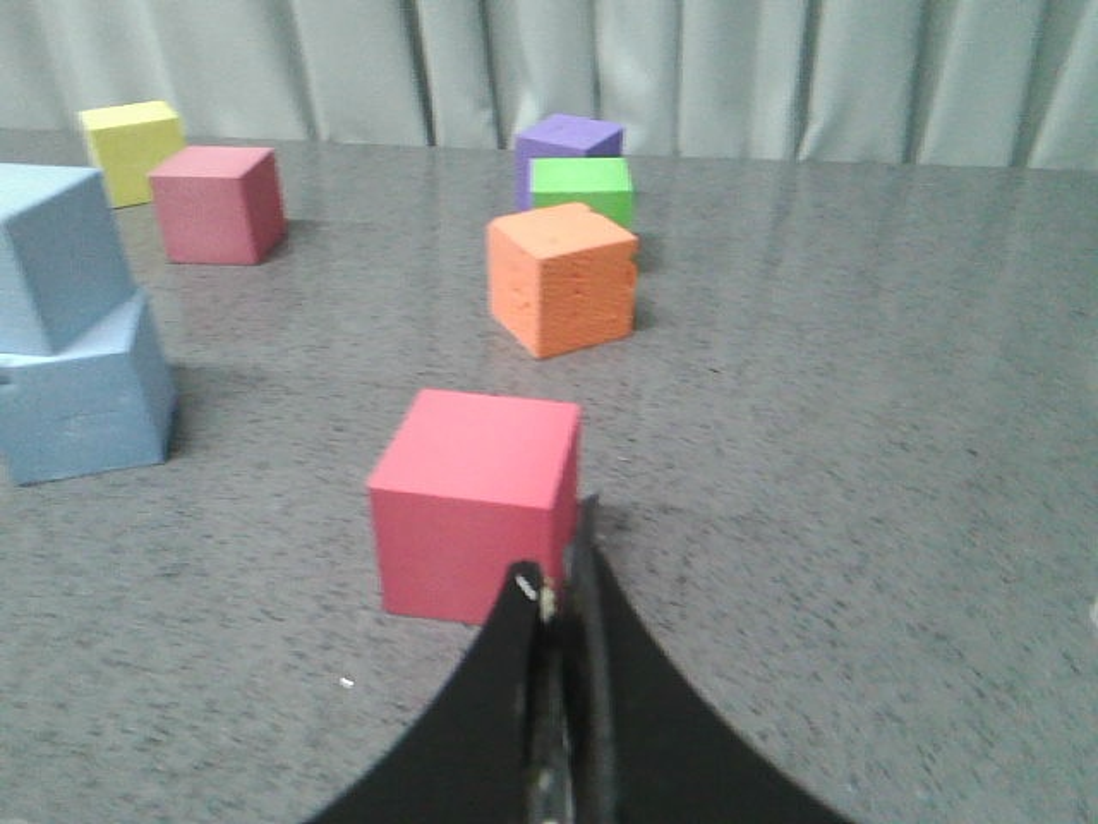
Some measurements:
Is a rightward sweep from the image centre the one that risks meeting the pink cube seen at (215, 193)?
Answer: no
Suppose a straight sweep across the picture passes the notched blue block seen at (62, 258) and then the smooth block seen at (470, 488). Does it end on the left or right side?
Answer: right
With only leftward moves allowed in the camera's view, which of the pink cube seen at (215, 193) or the smooth block seen at (470, 488) should be moved to close the gap between them?
Answer: the smooth block
If the arm drove the camera straight at either of the notched blue block seen at (62, 258) or the pink cube seen at (215, 193) at the same speed, which would leave more time to stop before impact?
Answer: the pink cube
Which of the purple cube seen at (561, 136) or the notched blue block seen at (62, 258) would come nearer the other if slid leftward in the camera's view?
Answer: the purple cube
